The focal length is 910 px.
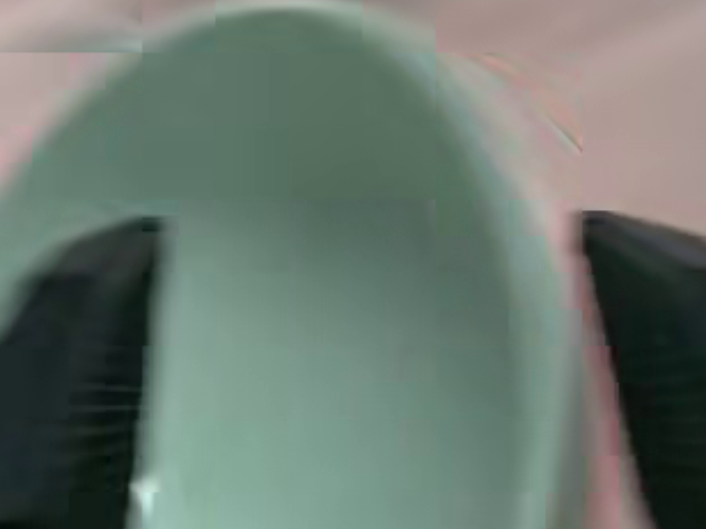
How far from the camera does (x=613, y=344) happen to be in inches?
3.74

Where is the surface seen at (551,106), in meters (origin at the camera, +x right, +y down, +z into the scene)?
(0.044, -0.036, 0.205)

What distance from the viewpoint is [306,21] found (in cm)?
15.8

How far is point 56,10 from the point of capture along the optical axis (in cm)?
29.6

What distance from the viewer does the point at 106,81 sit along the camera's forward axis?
0.176m

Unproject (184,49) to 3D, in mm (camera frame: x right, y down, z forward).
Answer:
(-32, -41, 168)

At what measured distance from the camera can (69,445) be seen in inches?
2.59

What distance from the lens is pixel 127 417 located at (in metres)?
0.081

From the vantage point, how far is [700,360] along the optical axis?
0.075 metres

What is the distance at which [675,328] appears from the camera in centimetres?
7.9

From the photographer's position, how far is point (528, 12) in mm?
218
